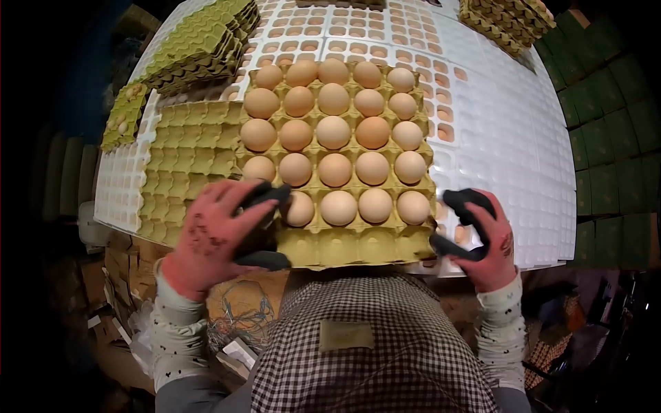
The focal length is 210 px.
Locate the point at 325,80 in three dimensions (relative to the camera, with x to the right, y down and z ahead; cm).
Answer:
(-3.8, -18.6, 25.8)

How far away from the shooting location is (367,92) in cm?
25.6

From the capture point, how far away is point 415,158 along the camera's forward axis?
9.98 inches

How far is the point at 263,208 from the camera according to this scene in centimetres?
19.0

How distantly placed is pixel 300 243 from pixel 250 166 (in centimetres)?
12.4

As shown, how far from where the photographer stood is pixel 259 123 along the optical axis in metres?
0.235

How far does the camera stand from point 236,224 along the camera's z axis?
0.568 ft

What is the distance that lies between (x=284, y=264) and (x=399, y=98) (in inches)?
10.45

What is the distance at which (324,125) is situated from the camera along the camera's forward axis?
0.245 metres

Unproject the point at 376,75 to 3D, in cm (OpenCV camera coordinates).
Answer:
(3.6, -20.1, 26.4)

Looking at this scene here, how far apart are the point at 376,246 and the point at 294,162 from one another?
0.155 m

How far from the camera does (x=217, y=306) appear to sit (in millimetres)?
1221

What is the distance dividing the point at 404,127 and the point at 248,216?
20.9 centimetres

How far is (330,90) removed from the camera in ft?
0.808

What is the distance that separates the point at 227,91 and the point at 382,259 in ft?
1.793

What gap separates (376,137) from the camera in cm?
25.7

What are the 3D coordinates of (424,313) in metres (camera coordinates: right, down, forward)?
(0.100, 0.139, 0.256)

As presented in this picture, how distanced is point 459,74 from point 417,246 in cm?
55.2
